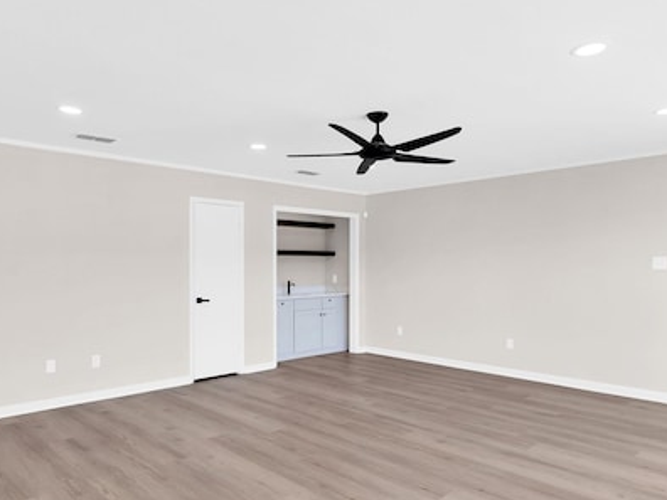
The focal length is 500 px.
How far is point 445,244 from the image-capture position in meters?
6.86

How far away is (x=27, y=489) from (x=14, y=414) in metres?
1.72

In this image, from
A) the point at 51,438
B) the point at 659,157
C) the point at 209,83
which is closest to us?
the point at 209,83

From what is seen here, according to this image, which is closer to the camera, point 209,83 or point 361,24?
point 361,24

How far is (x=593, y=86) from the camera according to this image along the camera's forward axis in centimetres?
324

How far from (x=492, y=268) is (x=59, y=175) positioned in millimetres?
5003

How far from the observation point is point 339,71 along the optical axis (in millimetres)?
2917

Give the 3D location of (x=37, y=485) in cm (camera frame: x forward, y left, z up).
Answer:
(300, 184, -146)

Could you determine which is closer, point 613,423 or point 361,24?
point 361,24

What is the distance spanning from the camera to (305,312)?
732 cm

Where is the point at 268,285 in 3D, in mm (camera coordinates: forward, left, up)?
(6526, 865, -465)

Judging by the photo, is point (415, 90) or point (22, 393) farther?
point (22, 393)

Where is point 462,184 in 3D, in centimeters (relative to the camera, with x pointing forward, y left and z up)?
(673, -169, 87)

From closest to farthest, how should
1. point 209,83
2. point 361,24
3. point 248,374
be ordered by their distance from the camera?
point 361,24, point 209,83, point 248,374

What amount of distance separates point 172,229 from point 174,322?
1.04 meters

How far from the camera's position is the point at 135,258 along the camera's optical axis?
5216 millimetres

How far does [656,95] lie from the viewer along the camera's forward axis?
341 cm

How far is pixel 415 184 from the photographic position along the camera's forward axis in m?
7.01

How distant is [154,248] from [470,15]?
4.13 metres

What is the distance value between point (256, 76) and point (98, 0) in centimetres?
104

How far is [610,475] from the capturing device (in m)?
3.31

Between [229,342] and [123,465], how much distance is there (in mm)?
2766

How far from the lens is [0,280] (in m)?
4.31
